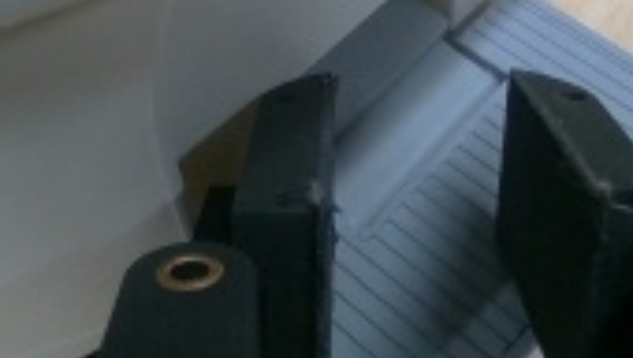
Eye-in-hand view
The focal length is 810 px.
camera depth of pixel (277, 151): 7.9 cm
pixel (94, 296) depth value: 8.5 cm
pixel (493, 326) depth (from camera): 9.6 cm
